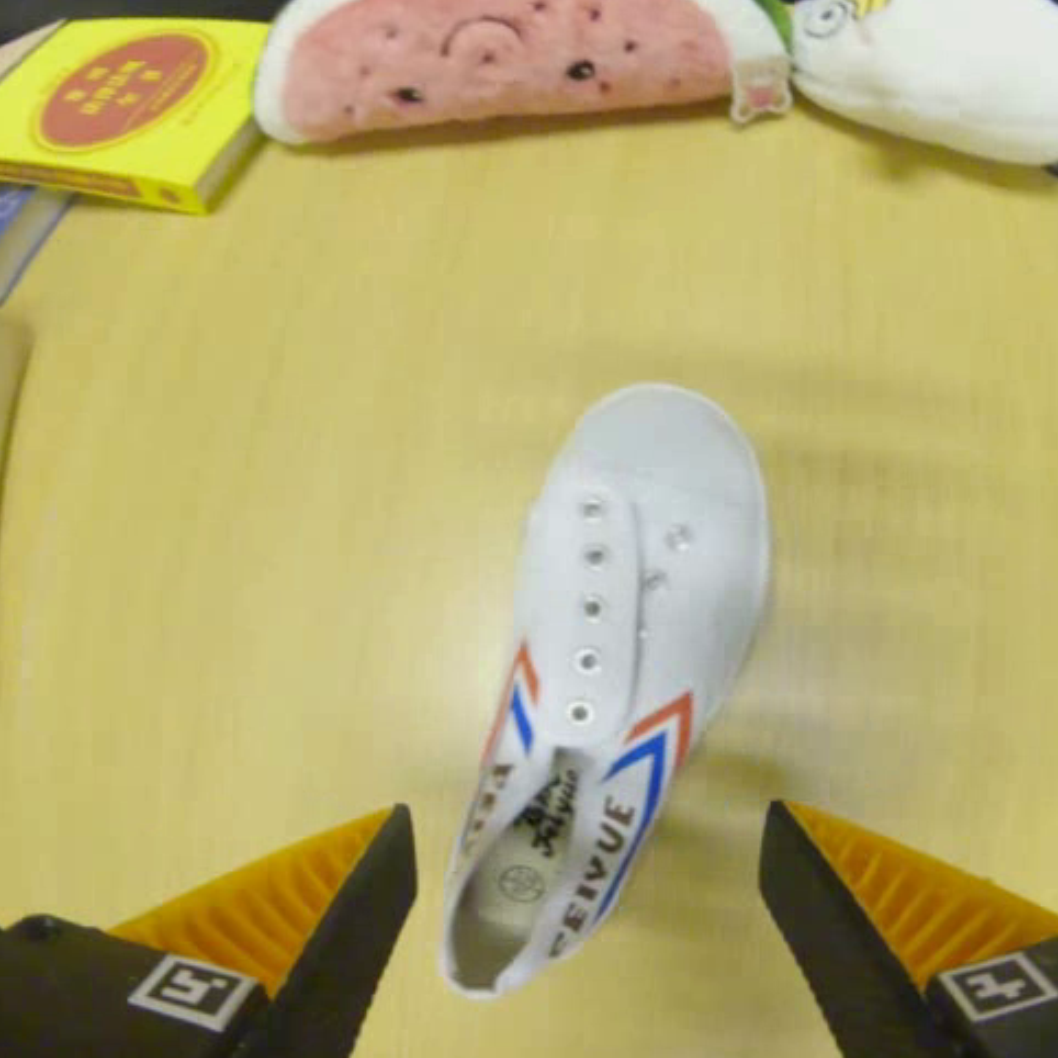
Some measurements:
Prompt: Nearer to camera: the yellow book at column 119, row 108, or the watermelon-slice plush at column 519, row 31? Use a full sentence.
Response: Between the yellow book at column 119, row 108 and the watermelon-slice plush at column 519, row 31, the one more in the foreground is the watermelon-slice plush.

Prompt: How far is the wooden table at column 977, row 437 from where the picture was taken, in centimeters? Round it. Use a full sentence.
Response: The wooden table at column 977, row 437 is at a depth of 26 centimeters.

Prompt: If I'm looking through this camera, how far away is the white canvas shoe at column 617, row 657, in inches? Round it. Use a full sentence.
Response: The white canvas shoe at column 617, row 657 sits 8 inches from the camera.

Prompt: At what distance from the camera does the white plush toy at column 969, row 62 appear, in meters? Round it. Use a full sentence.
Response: From where the picture was taken, the white plush toy at column 969, row 62 is about 0.22 meters away.

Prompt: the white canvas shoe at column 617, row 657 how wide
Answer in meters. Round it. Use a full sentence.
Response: The white canvas shoe at column 617, row 657 is roughly 0.06 meters across.

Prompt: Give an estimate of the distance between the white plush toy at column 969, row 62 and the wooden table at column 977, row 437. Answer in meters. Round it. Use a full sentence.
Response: The straight-line distance between the white plush toy at column 969, row 62 and the wooden table at column 977, row 437 is 0.21 meters.

